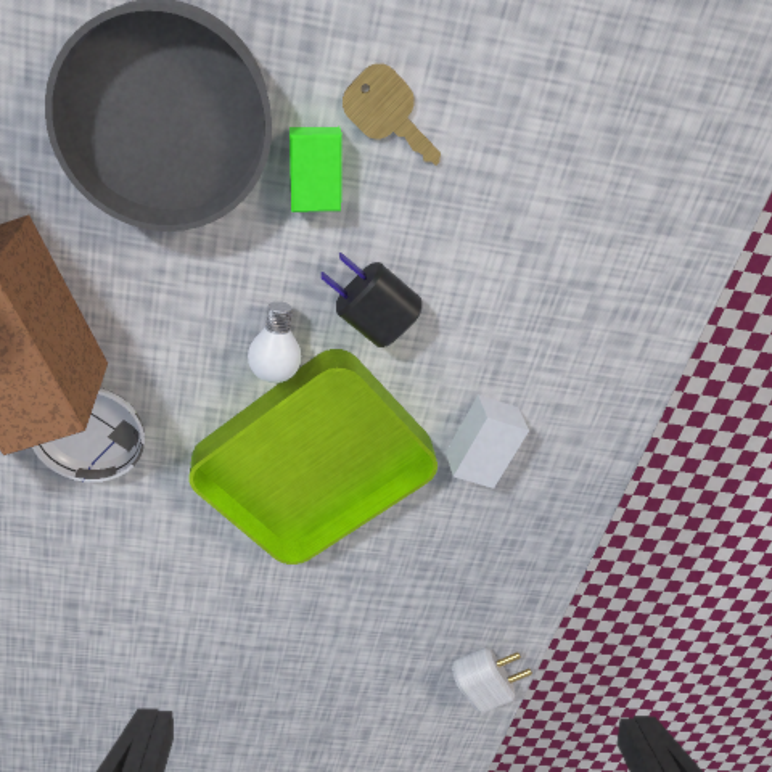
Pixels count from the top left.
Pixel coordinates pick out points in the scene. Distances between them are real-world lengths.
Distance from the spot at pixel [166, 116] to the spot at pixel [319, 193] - 7.2 cm
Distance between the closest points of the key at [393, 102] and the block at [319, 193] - 0.5 cm
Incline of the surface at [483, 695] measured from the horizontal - 0°
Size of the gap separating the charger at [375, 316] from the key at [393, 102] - 5.0 cm
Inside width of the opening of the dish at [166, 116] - 8.5 cm
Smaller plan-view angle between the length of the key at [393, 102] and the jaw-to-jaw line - 44°
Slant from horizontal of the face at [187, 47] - 0°
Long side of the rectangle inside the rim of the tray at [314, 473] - 10.6 cm
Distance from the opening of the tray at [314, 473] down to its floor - 1.7 cm
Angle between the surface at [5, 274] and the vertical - 1°
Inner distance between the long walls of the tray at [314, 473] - 8.7 cm
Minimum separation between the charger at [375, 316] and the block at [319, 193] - 2.2 cm
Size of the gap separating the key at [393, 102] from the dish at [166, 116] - 3.1 cm
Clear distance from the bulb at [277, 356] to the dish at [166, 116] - 5.1 cm
